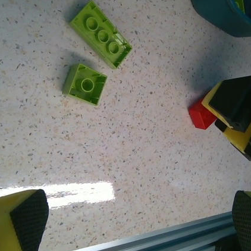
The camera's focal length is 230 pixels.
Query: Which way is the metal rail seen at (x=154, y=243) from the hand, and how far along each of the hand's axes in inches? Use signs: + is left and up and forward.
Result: -0.9, -9.6, 5.8
